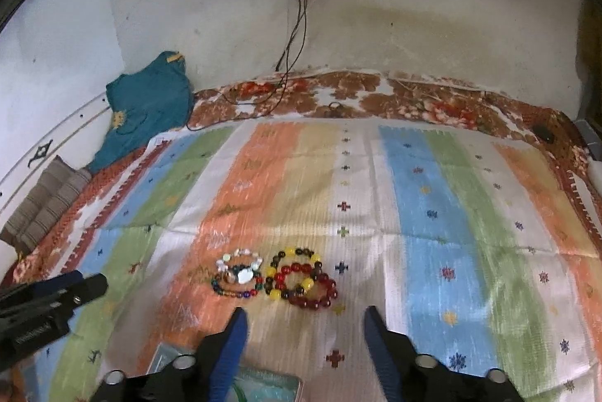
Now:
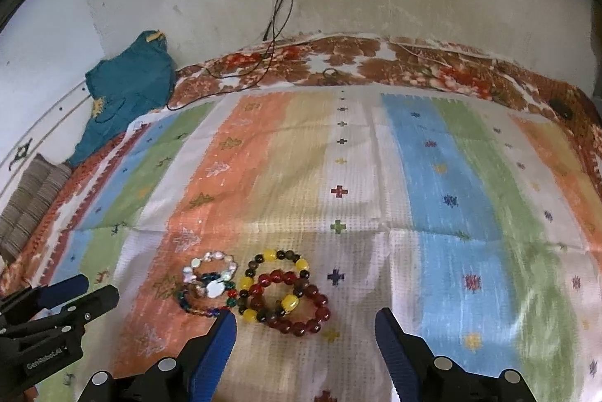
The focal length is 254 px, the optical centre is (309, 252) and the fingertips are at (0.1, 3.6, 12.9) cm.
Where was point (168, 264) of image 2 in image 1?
[200, 258]
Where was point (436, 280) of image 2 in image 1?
[419, 270]
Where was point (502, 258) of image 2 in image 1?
[474, 257]
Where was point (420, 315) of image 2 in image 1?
[406, 296]
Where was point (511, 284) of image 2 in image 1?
[481, 276]
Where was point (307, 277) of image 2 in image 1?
[320, 266]
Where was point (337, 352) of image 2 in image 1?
[344, 321]
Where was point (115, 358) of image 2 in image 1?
[149, 332]
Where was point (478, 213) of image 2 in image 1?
[455, 224]
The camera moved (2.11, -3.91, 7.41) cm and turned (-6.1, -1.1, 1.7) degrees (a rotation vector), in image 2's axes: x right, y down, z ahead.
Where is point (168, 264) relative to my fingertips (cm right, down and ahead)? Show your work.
In image 1: (200, 258)
Lens distortion: too large to triangulate
Depth by eye ≈ 27.5 cm
Right of the camera ≈ -17.2 cm
Down from the camera ≈ 1.5 cm
Offset = (right, down, depth) - fingertips = (-17.2, 1.5, 27.5) - (0.1, 3.6, 12.9) = (-17.3, -2.1, 14.6) cm
Would closing now pinch that exact spot? no
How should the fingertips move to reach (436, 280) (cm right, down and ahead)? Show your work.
In image 1: (419, 270)
Lens distortion: significant, but it mostly cancels in the depth
With the camera's turn undone = (419, 270) rotated by (6.1, 1.1, -1.7) degrees = (425, 240)
Parallax in y = 240 - 280 = -40 px
Pixels from centre = 240 - 252 = -12 px
Depth = (focal length · move down - pixels from centre · move ahead) / parallax = (254 · (-3.91) - (-12) · 7.41) / (-40) = (-993.14 - (-88.92)) / (-40) = -904.22 / (-40) = 22.6 cm
Right of the camera ≈ 12.4 cm
Down from the camera ≈ 2.7 cm
Offset = (right, down, depth) - fingertips = (12.4, 2.7, 22.6) - (0.1, 3.6, 12.9) = (12.3, -0.9, 9.7) cm
Would closing now pinch that exact spot? no
